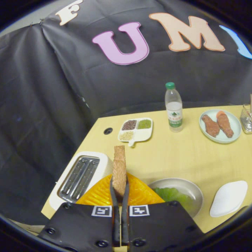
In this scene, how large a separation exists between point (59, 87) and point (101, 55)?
35.9 cm

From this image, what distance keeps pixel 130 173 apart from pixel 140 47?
0.63 metres

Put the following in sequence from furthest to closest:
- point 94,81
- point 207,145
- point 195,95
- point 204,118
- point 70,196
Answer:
point 94,81, point 195,95, point 204,118, point 207,145, point 70,196

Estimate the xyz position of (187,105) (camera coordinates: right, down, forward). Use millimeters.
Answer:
(359, -138, 598)

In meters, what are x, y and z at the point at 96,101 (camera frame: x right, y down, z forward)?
(-0.199, -0.194, 0.747)

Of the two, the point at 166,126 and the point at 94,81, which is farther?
the point at 94,81

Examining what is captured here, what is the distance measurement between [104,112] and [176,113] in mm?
544

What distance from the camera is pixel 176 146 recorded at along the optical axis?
393 millimetres

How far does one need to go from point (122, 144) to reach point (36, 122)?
0.54 meters

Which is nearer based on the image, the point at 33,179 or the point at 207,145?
the point at 207,145

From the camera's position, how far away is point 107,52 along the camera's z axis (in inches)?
19.06

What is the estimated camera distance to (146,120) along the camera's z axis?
0.56m

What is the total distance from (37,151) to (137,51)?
83.5 cm

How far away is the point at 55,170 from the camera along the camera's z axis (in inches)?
23.56

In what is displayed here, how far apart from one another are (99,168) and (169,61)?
1.900 ft

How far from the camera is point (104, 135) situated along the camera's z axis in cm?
59.7

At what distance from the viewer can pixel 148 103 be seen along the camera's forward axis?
0.68 m

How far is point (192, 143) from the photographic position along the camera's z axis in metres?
0.38

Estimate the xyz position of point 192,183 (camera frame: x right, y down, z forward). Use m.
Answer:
(0.183, 0.174, 0.233)

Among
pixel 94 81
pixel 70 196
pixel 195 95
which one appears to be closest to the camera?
pixel 70 196

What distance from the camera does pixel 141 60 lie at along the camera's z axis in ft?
1.59

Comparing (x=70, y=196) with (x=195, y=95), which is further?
(x=195, y=95)

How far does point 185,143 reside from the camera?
0.39 metres
